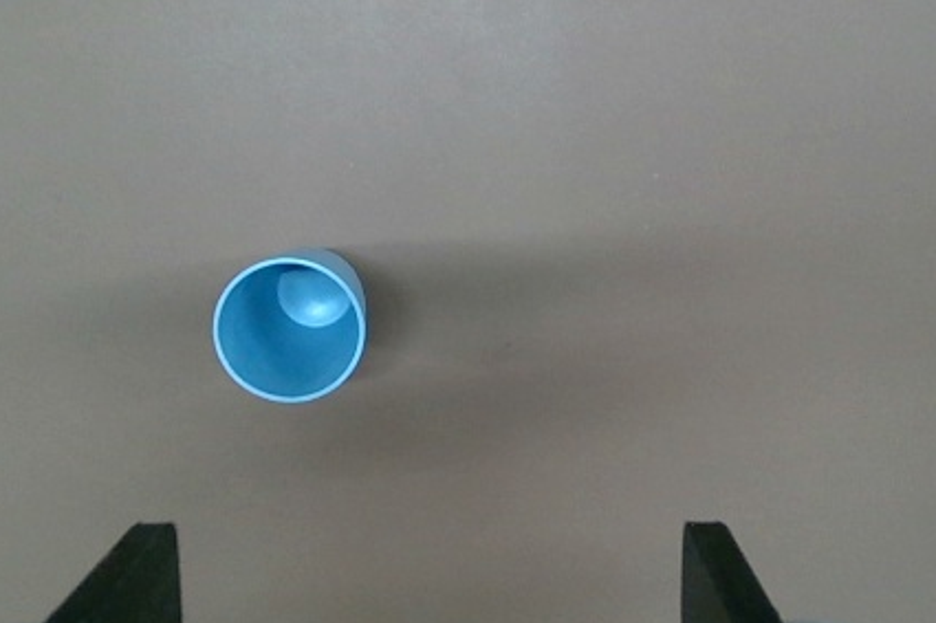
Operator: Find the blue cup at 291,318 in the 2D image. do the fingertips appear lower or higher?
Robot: Lower
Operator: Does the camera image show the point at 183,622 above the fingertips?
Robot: No
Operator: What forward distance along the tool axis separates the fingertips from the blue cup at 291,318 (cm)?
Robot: Roughly 38 centimeters
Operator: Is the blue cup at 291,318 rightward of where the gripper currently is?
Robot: No
